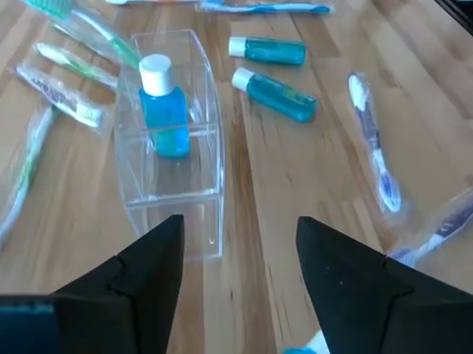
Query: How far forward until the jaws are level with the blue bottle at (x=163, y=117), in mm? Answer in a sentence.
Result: In the gripper's forward direction, the gap from the tips to the blue bottle at (x=163, y=117) measures 156 millimeters.
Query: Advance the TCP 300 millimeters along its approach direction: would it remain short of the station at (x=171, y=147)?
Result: No
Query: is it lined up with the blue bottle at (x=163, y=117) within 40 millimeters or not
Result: No
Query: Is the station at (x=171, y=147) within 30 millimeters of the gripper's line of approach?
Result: No
